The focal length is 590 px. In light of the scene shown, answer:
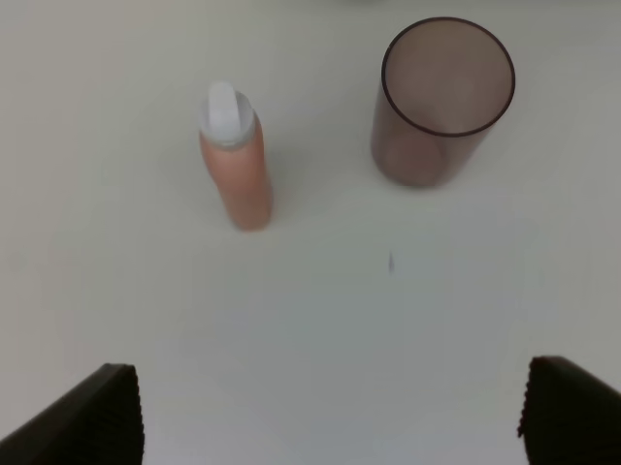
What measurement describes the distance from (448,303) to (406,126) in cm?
12.7

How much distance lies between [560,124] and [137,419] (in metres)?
0.379

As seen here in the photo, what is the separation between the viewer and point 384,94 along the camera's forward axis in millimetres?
307

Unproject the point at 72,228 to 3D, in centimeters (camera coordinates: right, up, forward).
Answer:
(-15.5, 0.1, 38.8)

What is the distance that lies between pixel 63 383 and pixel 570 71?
396 mm

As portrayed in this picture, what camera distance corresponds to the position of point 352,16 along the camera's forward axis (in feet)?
1.423

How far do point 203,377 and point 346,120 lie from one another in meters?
0.196

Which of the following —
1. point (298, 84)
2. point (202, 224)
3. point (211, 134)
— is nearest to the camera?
point (211, 134)

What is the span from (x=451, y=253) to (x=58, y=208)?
0.259 metres

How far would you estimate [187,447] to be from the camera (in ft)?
1.154

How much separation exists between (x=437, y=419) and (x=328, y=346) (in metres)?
0.078

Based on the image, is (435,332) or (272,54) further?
(272,54)

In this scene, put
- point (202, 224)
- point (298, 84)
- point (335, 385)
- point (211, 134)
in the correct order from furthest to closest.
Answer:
point (298, 84) → point (202, 224) → point (335, 385) → point (211, 134)

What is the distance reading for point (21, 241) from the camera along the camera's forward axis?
38.5 centimetres

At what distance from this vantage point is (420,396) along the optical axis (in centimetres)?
36.0

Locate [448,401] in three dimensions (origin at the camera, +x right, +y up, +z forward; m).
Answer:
(0.084, -0.104, 0.359)

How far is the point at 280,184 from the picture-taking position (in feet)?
1.302

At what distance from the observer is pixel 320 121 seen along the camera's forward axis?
410mm

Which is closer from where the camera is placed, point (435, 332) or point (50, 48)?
point (435, 332)

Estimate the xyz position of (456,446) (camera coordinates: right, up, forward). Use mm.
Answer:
(87, -128, 352)

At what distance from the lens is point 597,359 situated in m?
0.366

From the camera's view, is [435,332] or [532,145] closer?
[435,332]

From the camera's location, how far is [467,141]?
31.1cm
